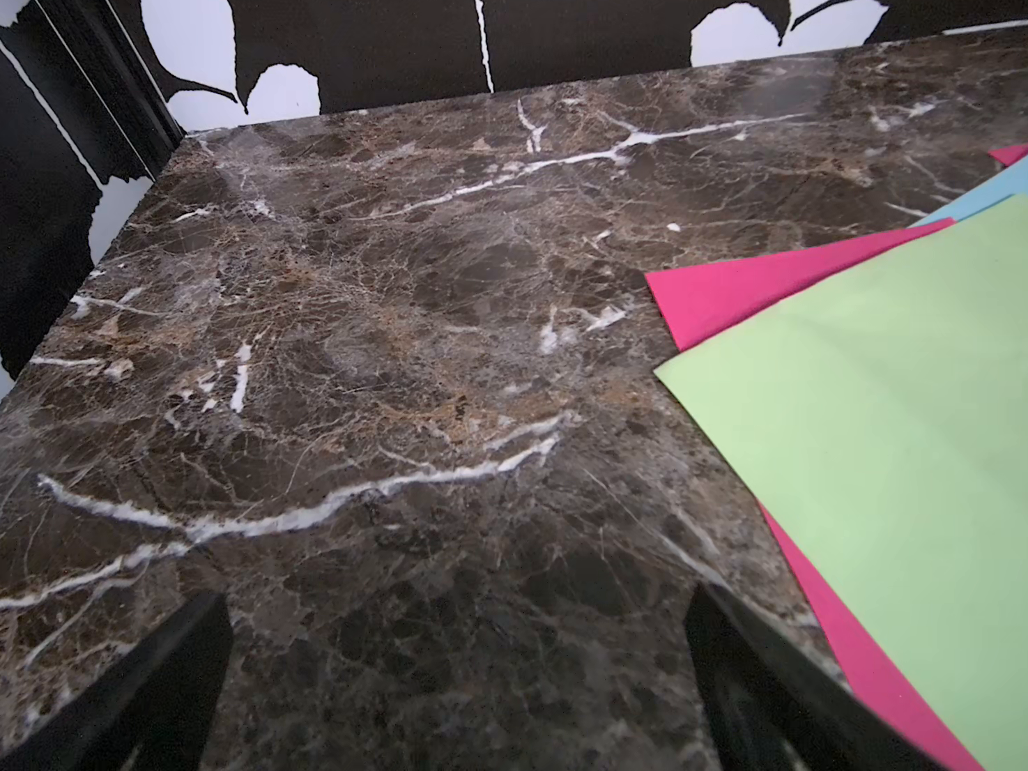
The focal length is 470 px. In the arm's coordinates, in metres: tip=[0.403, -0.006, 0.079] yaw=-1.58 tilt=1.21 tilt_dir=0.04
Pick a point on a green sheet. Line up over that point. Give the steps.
Green sheet: pixel (917, 442)
Spot straight below the gripper: (480, 668)
Offset right in the image ≈ 0.156 m
Offset up in the image ≈ 0.059 m
Image right, in the arm's axes = (cos(yaw), sin(yaw)) = (cos(-1.58), sin(-1.58)) = (-0.009, -1.000)
Image up, in the arm's axes = (-sin(yaw), cos(yaw)) = (1.000, -0.009)
Move = offset right × image right + offset up × image up = 0.156 × (-0.009, -1.000) + 0.059 × (1.000, -0.009) = (0.058, -0.157) m
Goal = tip + move = (0.403, -0.006) + (0.058, -0.157) = (0.461, -0.163) m
Length of the move = √(0.058² + (-0.157)²) = 0.167 m
Lined up already (within 0.02 m)? 0.167 ≥ 0.02, so no
